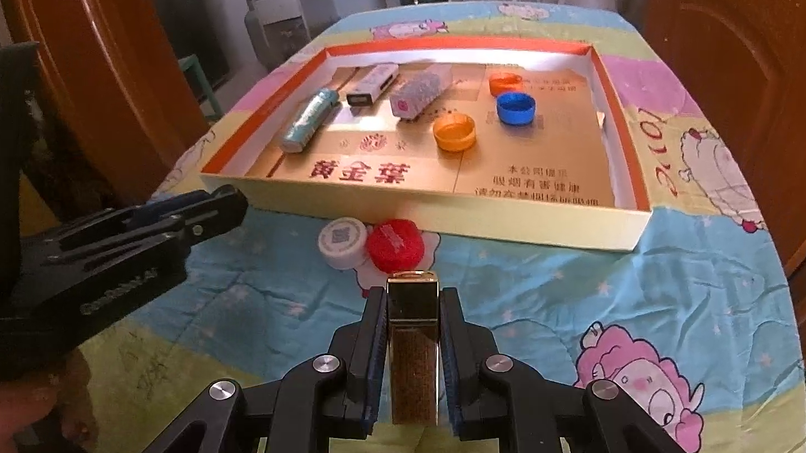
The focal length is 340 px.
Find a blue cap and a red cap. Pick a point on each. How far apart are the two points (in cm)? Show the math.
Blue cap: pixel (516, 107), depth ≈ 25.5 cm
Red cap: pixel (395, 248), depth ≈ 18.0 cm
Difference in the image plane ≈ 13.5 cm
Depth difference = 25.5 - 18.0 = 7.5 cm
Distance = √(difference in the image plane² + depth difference²) = √(13.5² + 7.5²) = 15.4 cm
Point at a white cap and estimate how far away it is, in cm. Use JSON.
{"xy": [340, 243], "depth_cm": 18.7}
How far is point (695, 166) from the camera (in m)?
0.200
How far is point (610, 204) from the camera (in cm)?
18.8
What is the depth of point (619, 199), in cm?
18.8
